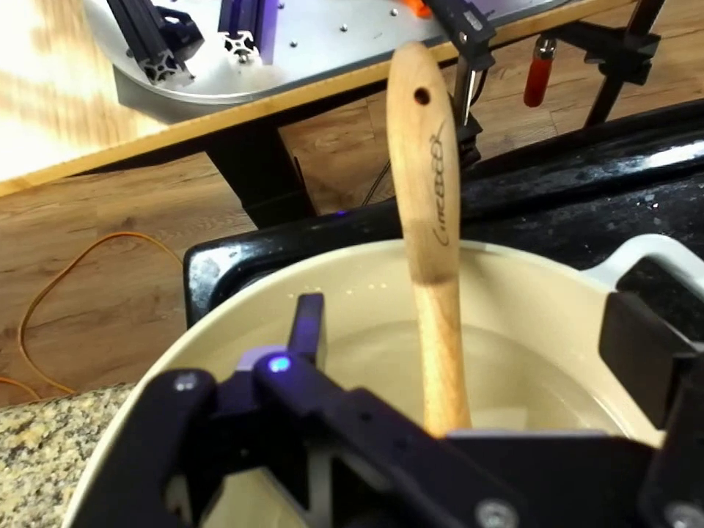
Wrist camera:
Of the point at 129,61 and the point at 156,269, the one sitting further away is the point at 156,269.
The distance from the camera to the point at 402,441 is 86 mm.
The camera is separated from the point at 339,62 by 400 mm.
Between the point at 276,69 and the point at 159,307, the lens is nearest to the point at 276,69.
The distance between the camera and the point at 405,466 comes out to 79 mm.
